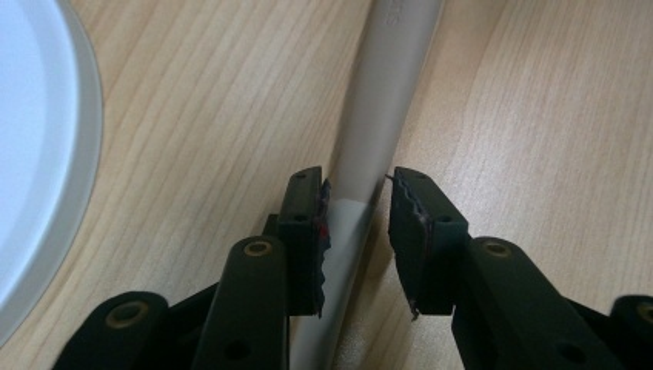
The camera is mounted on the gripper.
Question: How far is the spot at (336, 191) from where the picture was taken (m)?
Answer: Approx. 0.094 meters

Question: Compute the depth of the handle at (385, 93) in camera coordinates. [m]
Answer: Approx. 0.100 meters

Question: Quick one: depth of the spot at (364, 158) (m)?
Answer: Approx. 0.094 meters

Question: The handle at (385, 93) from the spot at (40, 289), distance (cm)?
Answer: Approx. 12.9 centimeters

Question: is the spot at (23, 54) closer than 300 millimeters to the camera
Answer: Yes

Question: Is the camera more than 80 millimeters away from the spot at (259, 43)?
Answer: Yes

